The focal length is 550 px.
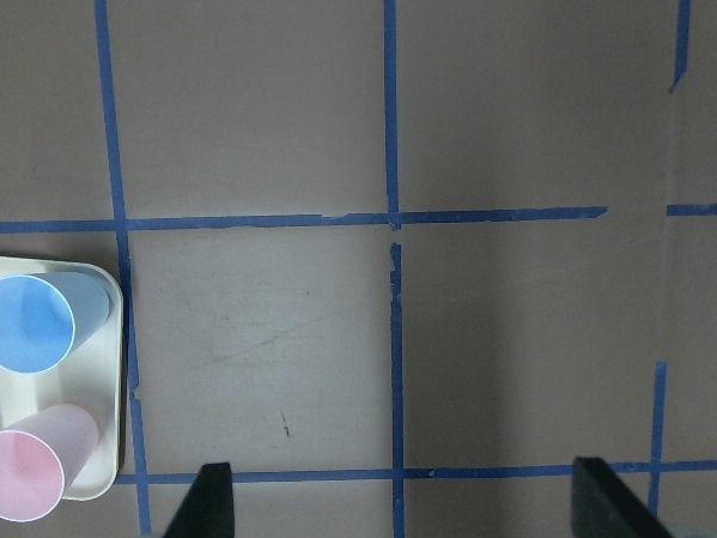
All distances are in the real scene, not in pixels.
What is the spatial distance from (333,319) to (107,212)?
0.720 ft

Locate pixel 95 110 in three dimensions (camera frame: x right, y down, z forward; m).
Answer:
(-0.225, -0.135, 0.474)

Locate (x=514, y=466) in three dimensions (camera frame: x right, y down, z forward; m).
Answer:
(0.146, 0.185, 0.520)

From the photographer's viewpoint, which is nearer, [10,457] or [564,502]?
[10,457]

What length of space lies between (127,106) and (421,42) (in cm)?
25.5

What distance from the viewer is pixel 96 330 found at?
0.464 metres

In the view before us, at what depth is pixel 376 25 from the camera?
1.522ft

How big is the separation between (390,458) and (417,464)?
25 mm

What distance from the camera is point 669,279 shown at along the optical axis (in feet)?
1.622

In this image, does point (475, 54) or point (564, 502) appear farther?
point (564, 502)

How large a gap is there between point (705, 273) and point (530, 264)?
0.156 m

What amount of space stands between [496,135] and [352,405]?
272 mm

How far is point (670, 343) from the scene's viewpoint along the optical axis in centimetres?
50.3

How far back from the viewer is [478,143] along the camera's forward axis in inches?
18.80

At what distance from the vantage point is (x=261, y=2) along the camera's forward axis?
0.461 m

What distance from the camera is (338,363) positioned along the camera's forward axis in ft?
1.658

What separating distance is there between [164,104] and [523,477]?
466mm

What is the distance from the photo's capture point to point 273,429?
1.687 feet

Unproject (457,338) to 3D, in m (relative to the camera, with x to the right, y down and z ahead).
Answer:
(0.090, 0.063, 0.502)

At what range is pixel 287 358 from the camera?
0.505m
